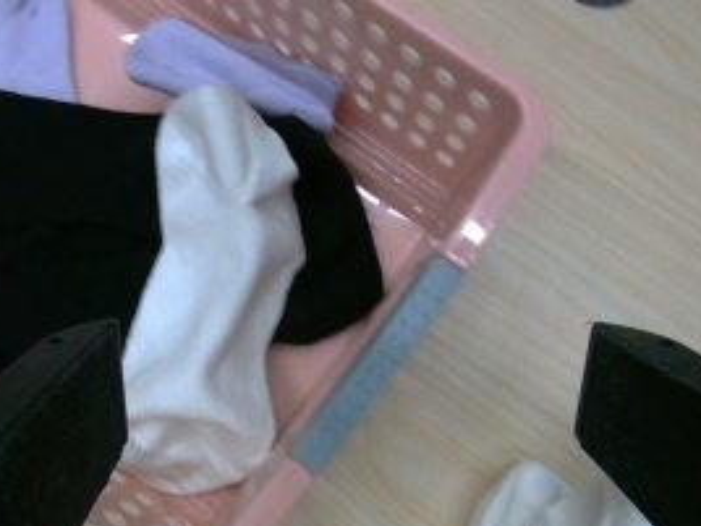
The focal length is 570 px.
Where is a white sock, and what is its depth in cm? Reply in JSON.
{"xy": [228, 265], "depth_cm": 22.3}
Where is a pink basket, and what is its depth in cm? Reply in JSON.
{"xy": [443, 124], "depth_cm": 22.8}
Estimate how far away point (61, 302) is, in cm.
23.4
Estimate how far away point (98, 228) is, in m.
0.240
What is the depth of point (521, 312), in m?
0.265
